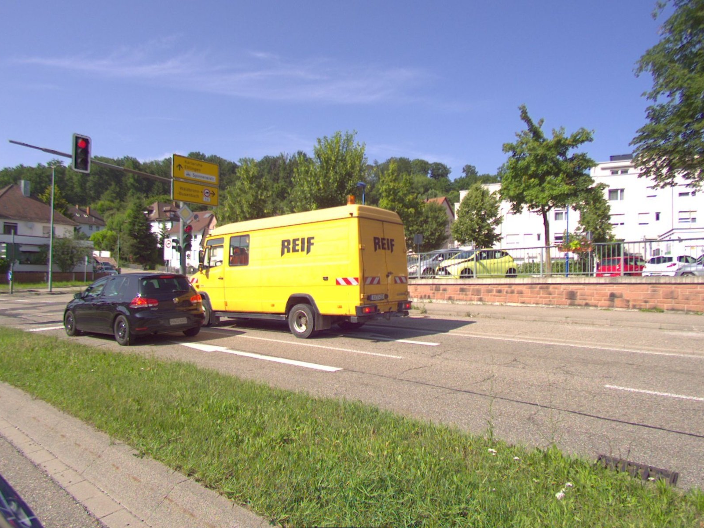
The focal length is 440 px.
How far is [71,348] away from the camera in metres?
7.04

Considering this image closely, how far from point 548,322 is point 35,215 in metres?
61.9

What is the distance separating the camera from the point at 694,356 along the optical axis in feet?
23.4

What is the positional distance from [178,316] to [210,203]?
11.9m

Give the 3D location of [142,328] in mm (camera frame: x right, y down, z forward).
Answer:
(-4089, 1220, 8446)

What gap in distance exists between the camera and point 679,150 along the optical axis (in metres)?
26.5

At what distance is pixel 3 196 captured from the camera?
52.7m

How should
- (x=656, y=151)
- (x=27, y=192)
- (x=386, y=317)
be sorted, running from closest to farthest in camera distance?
(x=386, y=317)
(x=656, y=151)
(x=27, y=192)

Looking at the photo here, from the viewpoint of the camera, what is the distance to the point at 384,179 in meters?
26.1

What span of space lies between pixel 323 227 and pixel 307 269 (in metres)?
0.92

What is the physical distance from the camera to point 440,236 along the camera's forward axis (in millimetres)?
51144

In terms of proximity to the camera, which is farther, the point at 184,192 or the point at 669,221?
the point at 669,221

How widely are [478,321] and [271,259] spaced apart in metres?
5.79

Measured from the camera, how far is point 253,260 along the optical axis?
1051 cm

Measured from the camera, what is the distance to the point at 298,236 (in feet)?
31.8

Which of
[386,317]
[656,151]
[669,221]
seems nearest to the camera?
[386,317]

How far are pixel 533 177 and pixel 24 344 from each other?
15681mm

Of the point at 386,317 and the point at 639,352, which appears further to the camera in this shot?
the point at 386,317

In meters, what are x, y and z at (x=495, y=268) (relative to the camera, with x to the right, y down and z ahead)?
(6.00, 0.18, 18.55)

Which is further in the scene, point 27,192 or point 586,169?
point 27,192

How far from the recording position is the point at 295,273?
31.6 feet

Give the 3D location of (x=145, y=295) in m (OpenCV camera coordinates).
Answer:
(-4.11, 0.60, 8.63)

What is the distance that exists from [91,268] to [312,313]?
54734mm
